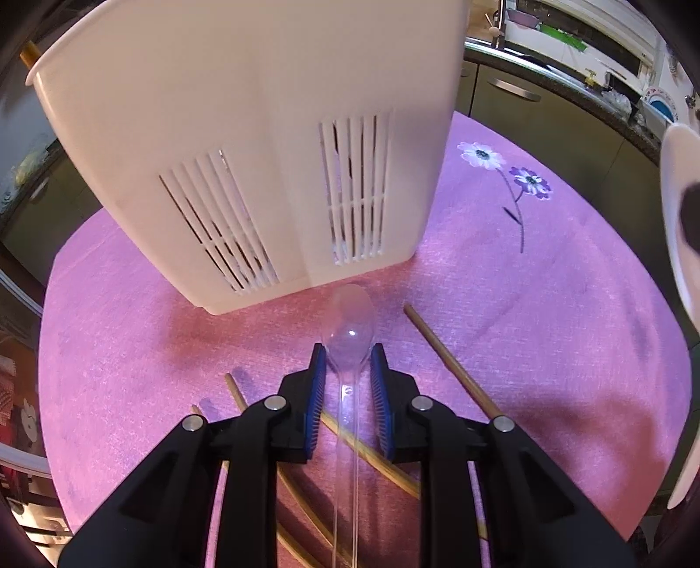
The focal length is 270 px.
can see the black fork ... N.
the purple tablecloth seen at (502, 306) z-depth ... 140 millimetres.
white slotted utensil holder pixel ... (245, 144)
